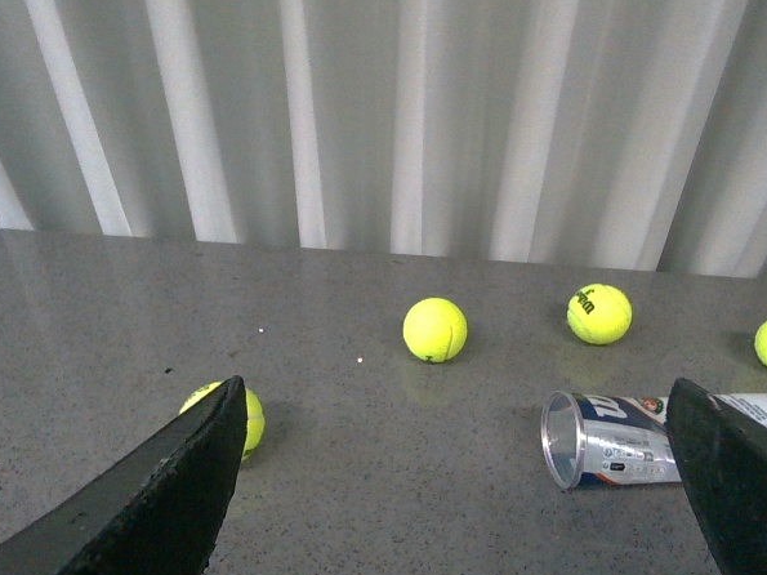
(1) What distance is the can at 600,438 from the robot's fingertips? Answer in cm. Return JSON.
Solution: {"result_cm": 33.3}
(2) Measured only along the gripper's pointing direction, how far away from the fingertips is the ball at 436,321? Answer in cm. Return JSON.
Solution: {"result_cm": 36.2}
